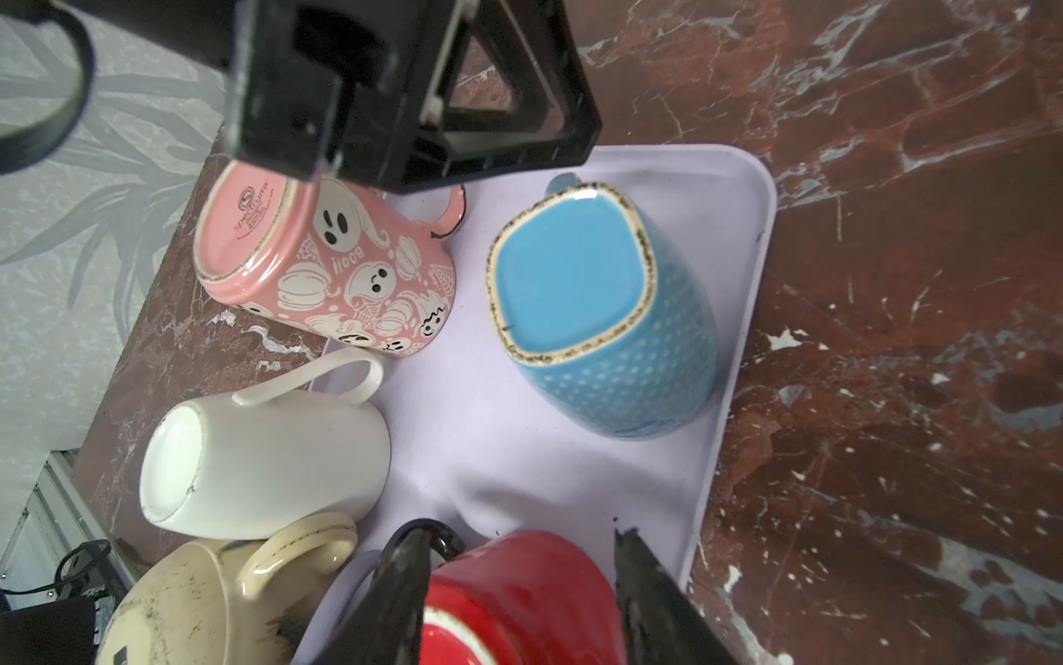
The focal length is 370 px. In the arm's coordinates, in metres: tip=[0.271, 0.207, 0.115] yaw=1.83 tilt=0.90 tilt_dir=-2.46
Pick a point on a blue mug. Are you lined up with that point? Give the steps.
Blue mug: pixel (599, 301)
Where the gripper would land, going straight down: (611, 511)
Error right in the picture ≈ 0.027 m (measured parallel to the ground, though from here the point appears left of the landing spot)
Error up in the picture ≈ 0.058 m
Picture right, in the arm's axes = (cos(yaw), sin(yaw)) = (cos(1.83), sin(1.83)) = (-0.256, 0.967)
Picture up, in the arm's axes = (-sin(yaw), cos(yaw)) = (-0.967, -0.256)
Move = error right * picture right + error up * picture up = 0.027 * (-0.256, 0.967) + 0.058 * (-0.967, -0.256) = (-0.063, 0.011) m
New position = tip + move = (0.271, 0.207) + (-0.063, 0.011) = (0.208, 0.218) m
Length of the move = sqrt((-0.063)^2 + 0.011^2) = 0.064 m
Lined up (within 0.02 m)? 0.064 >= 0.02, so no
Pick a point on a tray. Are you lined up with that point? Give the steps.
Tray: pixel (496, 467)
Where the gripper would land, going straight down: (611, 511)
Error right in the picture ≈ -0.065 m
Error up in the picture ≈ 0.020 m
Picture right, in the arm's axes = (cos(yaw), sin(yaw)) = (cos(1.83), sin(1.83)) = (-0.256, 0.967)
Picture up, in the arm's axes = (-sin(yaw), cos(yaw)) = (-0.967, -0.256)
Move = error right * picture right + error up * picture up = -0.065 * (-0.256, 0.967) + 0.020 * (-0.967, -0.256) = (-0.003, -0.068) m
New position = tip + move = (0.271, 0.207) + (-0.003, -0.068) = (0.268, 0.139) m
Length of the move = sqrt((-0.003)^2 + (-0.068)^2) = 0.068 m
Lined up (within 0.02 m)? 0.068 >= 0.02, so no
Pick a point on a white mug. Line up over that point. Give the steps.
White mug: pixel (267, 453)
Where the gripper would land, going straight down: (611, 511)
Error right in the picture ≈ -0.150 m
Error up in the picture ≈ 0.026 m
Picture right, in the arm's axes = (cos(yaw), sin(yaw)) = (cos(1.83), sin(1.83)) = (-0.256, 0.967)
Picture up, in the arm's axes = (-sin(yaw), cos(yaw)) = (-0.967, -0.256)
Move = error right * picture right + error up * picture up = -0.150 * (-0.256, 0.967) + 0.026 * (-0.967, -0.256) = (0.013, -0.152) m
New position = tip + move = (0.271, 0.207) + (0.013, -0.152) = (0.284, 0.055) m
Length of the move = sqrt(0.013^2 + (-0.152)^2) = 0.153 m
Lined up before the move (within 0.02 m)? 0.153 >= 0.02, so no
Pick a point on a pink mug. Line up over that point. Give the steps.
Pink mug: pixel (311, 255)
Where the gripper would land, going straight down: (611, 511)
Error right in the picture ≈ -0.103 m
Error up in the picture ≈ 0.106 m
Picture right, in the arm's axes = (cos(yaw), sin(yaw)) = (cos(1.83), sin(1.83)) = (-0.256, 0.967)
Picture up, in the arm's axes = (-sin(yaw), cos(yaw)) = (-0.967, -0.256)
Move = error right * picture right + error up * picture up = -0.103 * (-0.256, 0.967) + 0.106 * (-0.967, -0.256) = (-0.076, -0.127) m
New position = tip + move = (0.271, 0.207) + (-0.076, -0.127) = (0.195, 0.080) m
Length of the move = sqrt((-0.076)^2 + (-0.127)^2) = 0.148 m
Lined up before the move (within 0.02 m)? 0.148 >= 0.02, so no
